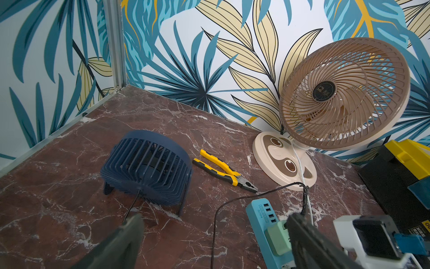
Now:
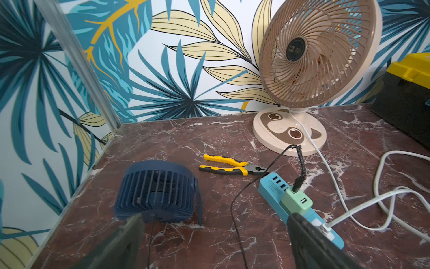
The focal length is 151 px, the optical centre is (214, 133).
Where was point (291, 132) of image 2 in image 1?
[287, 163]
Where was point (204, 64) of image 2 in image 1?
[231, 64]
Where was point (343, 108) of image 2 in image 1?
[336, 160]
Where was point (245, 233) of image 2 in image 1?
[218, 241]
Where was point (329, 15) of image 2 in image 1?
[366, 75]
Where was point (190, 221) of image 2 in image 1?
[169, 208]
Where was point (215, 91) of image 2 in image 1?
[230, 94]
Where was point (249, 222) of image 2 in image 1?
[225, 232]
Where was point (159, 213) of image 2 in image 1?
[147, 190]
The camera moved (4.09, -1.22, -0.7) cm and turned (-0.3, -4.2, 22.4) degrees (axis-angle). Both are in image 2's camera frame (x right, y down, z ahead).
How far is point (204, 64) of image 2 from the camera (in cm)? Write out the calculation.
Match in image 1: (231, 64)
Lens distortion: small, but non-square pixels can throw off triangulation
Depth by eye ≈ 50.5 cm
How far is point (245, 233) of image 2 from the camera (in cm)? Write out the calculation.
Match in image 1: (218, 241)
Lens distortion: small, but non-square pixels can throw off triangulation
Depth by eye ≈ 29.1 cm
